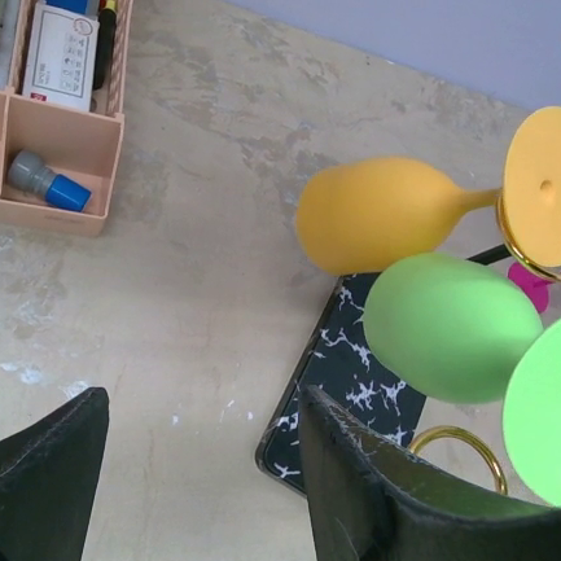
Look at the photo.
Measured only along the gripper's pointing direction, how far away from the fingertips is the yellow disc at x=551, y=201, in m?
0.125 m.
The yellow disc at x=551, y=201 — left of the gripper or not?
No.
